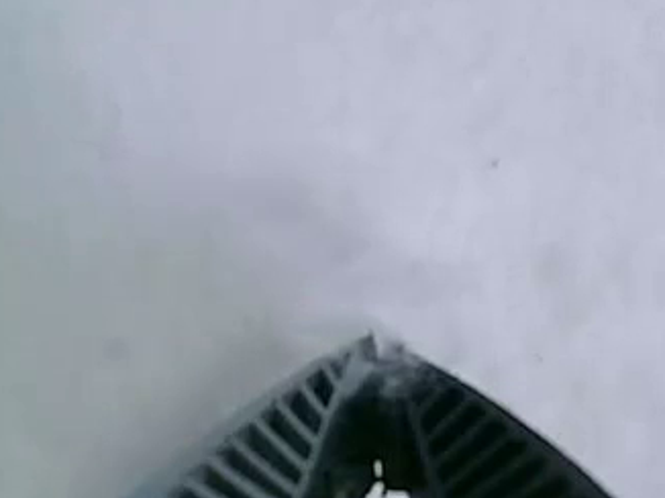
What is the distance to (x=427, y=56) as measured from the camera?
142 mm

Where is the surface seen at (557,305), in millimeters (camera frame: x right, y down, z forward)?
(34, 9, 140)

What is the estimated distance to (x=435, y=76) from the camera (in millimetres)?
142

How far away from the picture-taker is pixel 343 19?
14.3 cm

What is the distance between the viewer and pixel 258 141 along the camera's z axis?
0.471 feet

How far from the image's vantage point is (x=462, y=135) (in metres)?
0.14

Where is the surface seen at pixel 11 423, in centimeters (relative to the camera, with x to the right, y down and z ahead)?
(-4.8, 2.6, 14.6)

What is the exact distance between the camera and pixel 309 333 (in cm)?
14.3

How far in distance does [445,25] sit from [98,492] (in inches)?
3.48

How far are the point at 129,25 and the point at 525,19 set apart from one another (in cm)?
6.1

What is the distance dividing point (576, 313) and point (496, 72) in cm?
3.9

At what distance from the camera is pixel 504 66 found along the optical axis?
0.462 feet

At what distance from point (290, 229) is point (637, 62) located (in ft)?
0.20

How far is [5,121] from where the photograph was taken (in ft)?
0.48

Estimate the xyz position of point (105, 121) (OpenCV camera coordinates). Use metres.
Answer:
(-0.035, -0.020, 0.145)

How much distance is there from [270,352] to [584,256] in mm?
50

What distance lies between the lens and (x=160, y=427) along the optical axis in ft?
0.48
